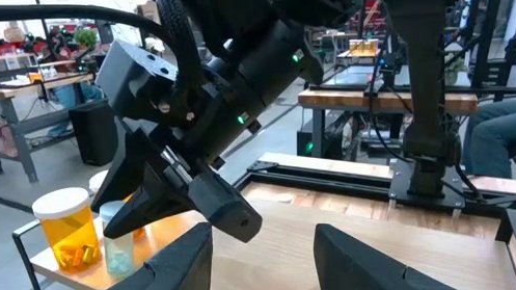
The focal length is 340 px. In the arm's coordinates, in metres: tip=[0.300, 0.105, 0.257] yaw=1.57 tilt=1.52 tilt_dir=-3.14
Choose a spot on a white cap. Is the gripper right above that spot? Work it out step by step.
White cap: pixel (64, 201)
Spot straight below the gripper: below the image
Offset right in the image: about -0.162 m
Offset up in the image: about 0.161 m
Image right, in the arm's axes = (cos(yaw), sin(yaw)) = (cos(1.57), sin(1.57)) = (0.001, 1.000)
Image up, in the arm's axes = (-sin(yaw), cos(yaw)) = (-1.000, 0.001)
Move = offset right * image right + offset up * image up = -0.162 * (0.001, 1.000) + 0.161 * (-1.000, 0.001) = (-0.161, -0.162) m
New position = tip + move = (0.300, 0.105) + (-0.161, -0.162) = (0.139, -0.057) m
Distance to move = sqrt((-0.161)^2 + (-0.162)^2) = 0.228 m
Lined up (within 0.02 m)? 0.228 >= 0.02, so no
